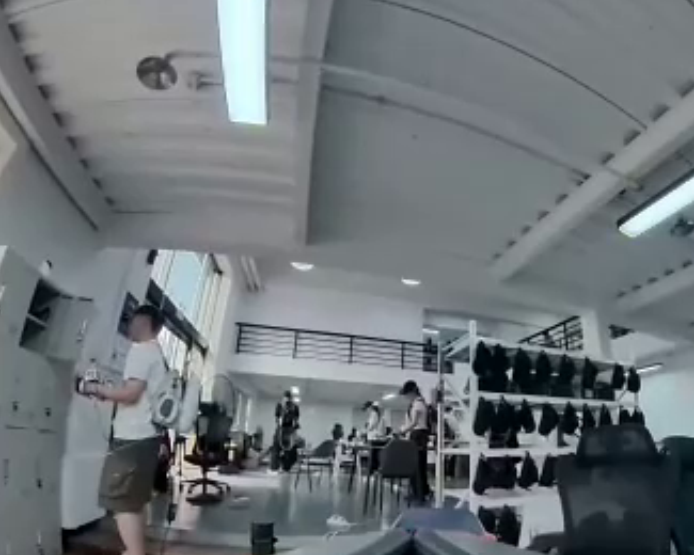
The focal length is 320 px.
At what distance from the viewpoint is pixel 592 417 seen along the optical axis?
2.051 m

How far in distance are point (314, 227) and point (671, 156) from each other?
9.236ft

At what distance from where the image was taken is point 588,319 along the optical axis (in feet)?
10.335

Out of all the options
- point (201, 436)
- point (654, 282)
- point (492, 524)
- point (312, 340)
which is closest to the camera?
point (492, 524)

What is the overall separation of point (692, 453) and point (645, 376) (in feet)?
14.874

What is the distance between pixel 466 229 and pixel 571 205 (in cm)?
90.8

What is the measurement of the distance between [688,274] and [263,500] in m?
5.389

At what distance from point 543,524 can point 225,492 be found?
11.796 feet

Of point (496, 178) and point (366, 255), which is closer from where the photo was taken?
point (496, 178)

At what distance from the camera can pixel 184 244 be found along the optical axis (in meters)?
2.928

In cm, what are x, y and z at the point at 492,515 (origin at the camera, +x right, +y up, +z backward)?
(93.0, -153.9, -158.9)

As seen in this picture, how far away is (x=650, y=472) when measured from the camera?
29.39 inches

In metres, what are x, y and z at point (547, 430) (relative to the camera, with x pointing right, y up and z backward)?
(1.512, -1.100, -1.944)

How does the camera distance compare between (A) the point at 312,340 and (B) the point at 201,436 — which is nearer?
(B) the point at 201,436

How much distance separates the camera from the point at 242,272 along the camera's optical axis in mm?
4958

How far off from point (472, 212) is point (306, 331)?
299.0 centimetres

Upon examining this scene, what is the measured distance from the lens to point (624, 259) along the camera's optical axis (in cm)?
260.9

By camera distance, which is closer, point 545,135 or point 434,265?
point 545,135

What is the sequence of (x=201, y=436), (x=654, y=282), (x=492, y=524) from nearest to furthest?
(x=492, y=524) → (x=654, y=282) → (x=201, y=436)

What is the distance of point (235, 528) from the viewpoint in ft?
7.214

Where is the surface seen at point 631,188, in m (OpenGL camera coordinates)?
(2.014, 0.798, -1.898)

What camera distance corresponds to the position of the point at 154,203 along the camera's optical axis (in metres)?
2.885

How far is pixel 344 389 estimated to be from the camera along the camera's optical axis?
4.604 metres
